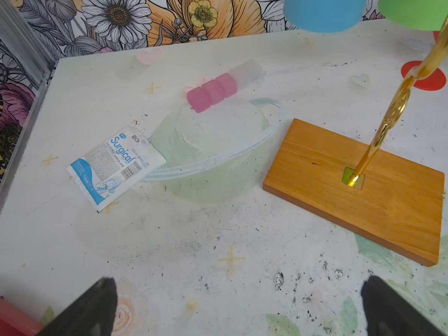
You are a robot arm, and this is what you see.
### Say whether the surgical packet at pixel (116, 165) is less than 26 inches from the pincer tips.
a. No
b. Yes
b

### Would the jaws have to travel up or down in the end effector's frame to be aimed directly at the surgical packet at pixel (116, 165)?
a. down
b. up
a

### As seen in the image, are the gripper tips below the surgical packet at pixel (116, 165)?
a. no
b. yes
b

